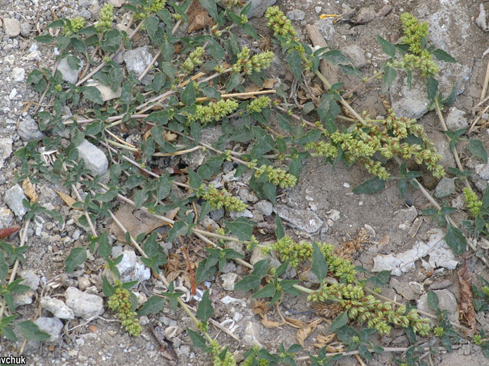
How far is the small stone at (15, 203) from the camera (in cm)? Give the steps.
Endpoints: (8, 189), (25, 213)
True span: about 19.1 cm
Apparent span = sqrt((25 - 8)^2 + (213 - 189)^2) = 29 px
Focal length: about 500 px
Depth = focal length * true span / apparent span = 500 * 19.1 / 29 = 329.3 cm
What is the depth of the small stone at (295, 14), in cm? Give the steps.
Endpoints: (286, 14), (305, 15)
True span: about 15.3 cm
Apparent span = sqrt((305 - 286)^2 + (15 - 14)^2) = 19 px
Depth = focal length * true span / apparent span = 500 * 15.3 / 19 = 402.6 cm
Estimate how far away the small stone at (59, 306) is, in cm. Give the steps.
Endpoints: (42, 297), (73, 319)
True span: about 22.8 cm
Apparent span = sqrt((73 - 42)^2 + (319 - 297)^2) = 38 px
Depth = focal length * true span / apparent span = 500 * 22.8 / 38 = 300.0 cm
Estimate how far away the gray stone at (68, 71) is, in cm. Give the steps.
Endpoints: (57, 65), (79, 72)
True span: about 16.9 cm
Apparent span = sqrt((79 - 57)^2 + (72 - 65)^2) = 23 px
Depth = focal length * true span / apparent span = 500 * 16.9 / 23 = 367.4 cm
